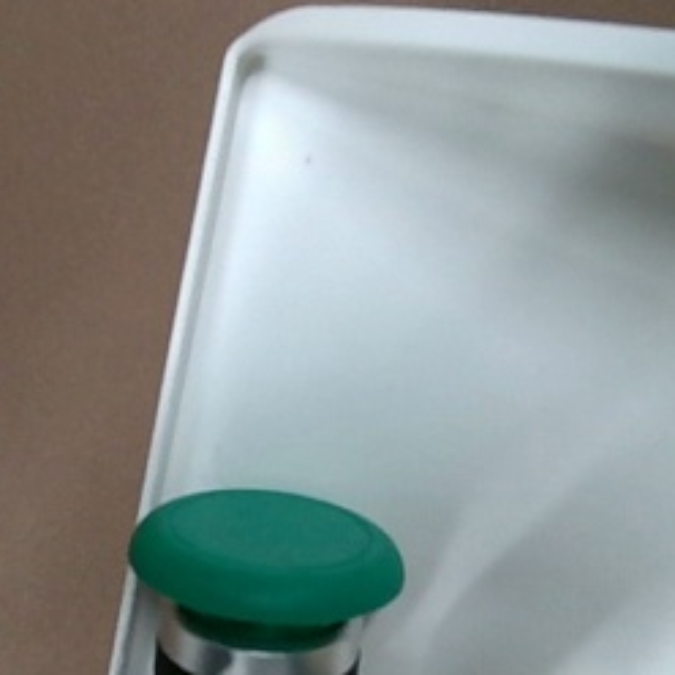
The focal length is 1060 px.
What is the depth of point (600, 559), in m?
0.203
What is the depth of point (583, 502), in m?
0.201
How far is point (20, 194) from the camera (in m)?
0.242
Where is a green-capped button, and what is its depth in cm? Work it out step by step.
Location: (276, 567)
Endpoints: (134, 568), (401, 568)
Size in pixels = 401 - 134 = 267 px
Physical size ≈ 3.6 cm
Distance = focal length * physical size / size in pixels = 1060 * 3.6 / 267 = 14.3 cm
